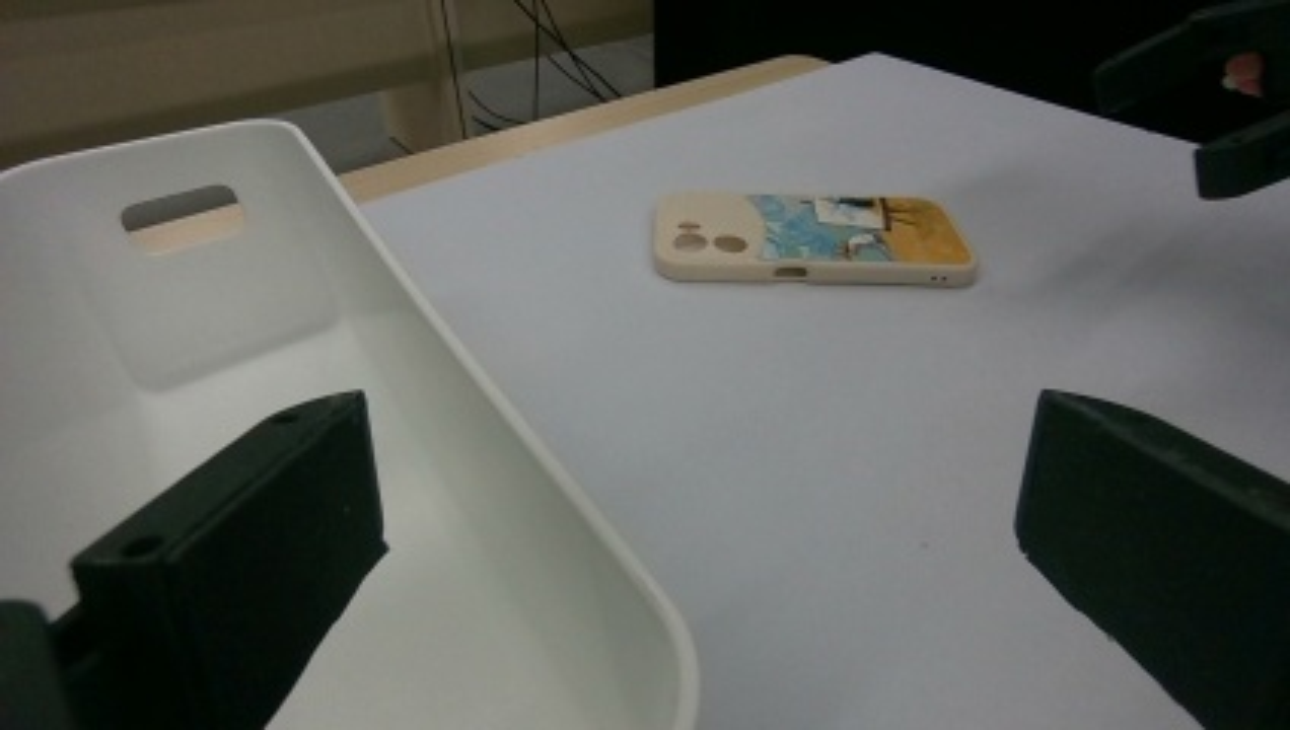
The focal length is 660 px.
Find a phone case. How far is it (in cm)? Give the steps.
Pixel: (731, 235)
Opposite edges: (655, 235), (965, 241)
Span in pixels = √((965 − 655)² + (241 − 235)²) = 310 px
Physical span ≈ 16.6 cm
Distance from the camera = focal length × physical span ÷ span in pixels = 660 × 16.6 ÷ 310 = 35.3 cm
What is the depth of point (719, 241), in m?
0.354
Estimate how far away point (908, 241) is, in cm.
34.9
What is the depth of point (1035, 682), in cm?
18.9
